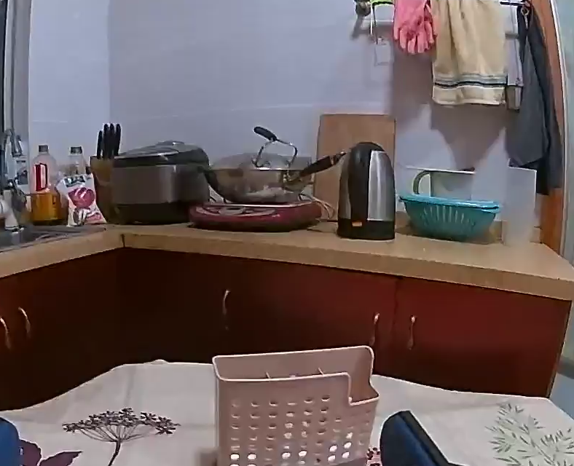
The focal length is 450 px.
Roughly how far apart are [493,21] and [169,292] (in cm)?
125.4

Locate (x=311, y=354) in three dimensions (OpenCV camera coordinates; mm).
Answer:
(30, 139, 501)

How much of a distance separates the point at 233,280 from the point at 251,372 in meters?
0.559

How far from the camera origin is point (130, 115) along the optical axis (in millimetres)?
1774

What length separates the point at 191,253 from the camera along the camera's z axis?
1.070 meters

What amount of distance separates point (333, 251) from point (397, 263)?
0.138 m

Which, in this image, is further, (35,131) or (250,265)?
(35,131)

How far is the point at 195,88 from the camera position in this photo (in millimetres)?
1647

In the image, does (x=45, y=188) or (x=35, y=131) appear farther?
(x=35, y=131)

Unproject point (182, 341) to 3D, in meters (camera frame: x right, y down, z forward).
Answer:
(-0.268, 0.282, 1.110)

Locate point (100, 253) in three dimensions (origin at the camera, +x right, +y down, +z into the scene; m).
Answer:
(-0.476, 0.047, 1.079)

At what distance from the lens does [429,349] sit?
0.881 meters

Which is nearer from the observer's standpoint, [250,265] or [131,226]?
[250,265]

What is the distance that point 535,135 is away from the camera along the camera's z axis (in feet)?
3.737

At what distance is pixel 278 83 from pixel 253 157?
47.4cm

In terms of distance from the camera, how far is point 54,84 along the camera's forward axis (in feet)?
4.971

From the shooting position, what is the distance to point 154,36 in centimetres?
168.8

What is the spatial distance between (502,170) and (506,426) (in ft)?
3.004

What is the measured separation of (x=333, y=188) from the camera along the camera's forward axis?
1.436 meters

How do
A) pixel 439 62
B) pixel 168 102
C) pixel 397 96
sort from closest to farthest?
pixel 439 62 < pixel 397 96 < pixel 168 102

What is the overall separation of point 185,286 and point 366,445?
2.336ft

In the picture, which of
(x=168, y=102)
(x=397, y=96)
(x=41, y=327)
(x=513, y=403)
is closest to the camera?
(x=513, y=403)

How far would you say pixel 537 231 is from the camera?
1.248 meters
